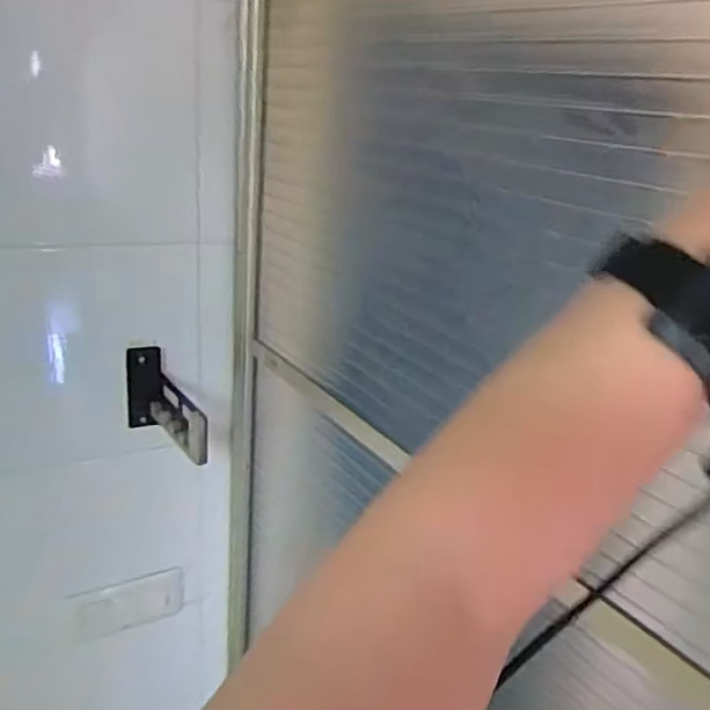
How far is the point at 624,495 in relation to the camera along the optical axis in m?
0.258

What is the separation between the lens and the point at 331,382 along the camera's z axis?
0.719 m

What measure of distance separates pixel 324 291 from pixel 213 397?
0.741ft

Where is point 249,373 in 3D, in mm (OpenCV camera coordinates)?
(-126, 23, 845)

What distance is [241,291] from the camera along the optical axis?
31.62 inches

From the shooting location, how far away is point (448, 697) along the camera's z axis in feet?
0.783

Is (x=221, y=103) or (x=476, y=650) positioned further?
(x=221, y=103)

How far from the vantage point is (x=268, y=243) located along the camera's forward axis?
2.595 ft

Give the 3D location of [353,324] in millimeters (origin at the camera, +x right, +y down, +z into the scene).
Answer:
(-1, -28, 677)

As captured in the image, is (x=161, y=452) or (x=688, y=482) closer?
(x=688, y=482)

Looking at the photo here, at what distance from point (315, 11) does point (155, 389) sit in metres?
0.423

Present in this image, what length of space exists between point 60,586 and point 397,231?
0.887 meters

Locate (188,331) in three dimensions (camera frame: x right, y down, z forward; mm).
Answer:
(-188, -25, 803)

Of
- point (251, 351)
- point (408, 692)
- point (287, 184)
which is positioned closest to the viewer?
point (408, 692)

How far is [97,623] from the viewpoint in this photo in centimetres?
91.7

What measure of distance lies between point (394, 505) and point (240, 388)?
2.001ft

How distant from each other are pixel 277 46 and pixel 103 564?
2.864 feet

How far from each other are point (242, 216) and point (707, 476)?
621 millimetres

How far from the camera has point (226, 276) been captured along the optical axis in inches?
31.99

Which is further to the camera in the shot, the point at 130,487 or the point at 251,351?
the point at 130,487

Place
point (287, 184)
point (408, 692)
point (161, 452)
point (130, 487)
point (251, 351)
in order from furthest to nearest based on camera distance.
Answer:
1. point (130, 487)
2. point (161, 452)
3. point (251, 351)
4. point (287, 184)
5. point (408, 692)

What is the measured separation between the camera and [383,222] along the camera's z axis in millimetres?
613

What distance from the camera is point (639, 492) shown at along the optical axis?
0.846 ft
